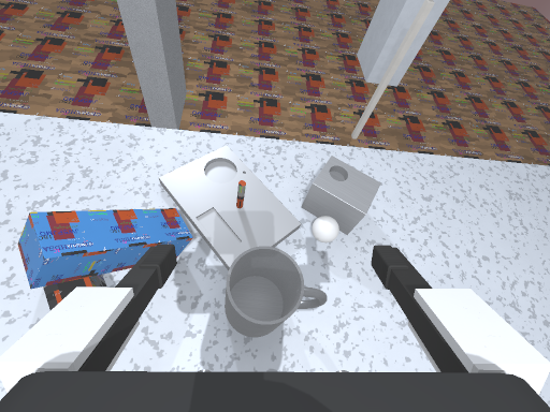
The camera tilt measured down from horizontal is 57°.
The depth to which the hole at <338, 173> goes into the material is 0.013m.
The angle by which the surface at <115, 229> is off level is 37°.
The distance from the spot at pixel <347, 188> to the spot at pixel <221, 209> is 0.183m.
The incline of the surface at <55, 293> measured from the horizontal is 0°.
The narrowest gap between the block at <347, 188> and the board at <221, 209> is 0.030m.
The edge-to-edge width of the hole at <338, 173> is 0.029m.
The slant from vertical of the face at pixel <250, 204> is 90°.
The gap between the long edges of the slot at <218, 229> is 0.029m.
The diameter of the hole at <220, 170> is 0.051m.
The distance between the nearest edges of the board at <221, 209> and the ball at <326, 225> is 0.016m.
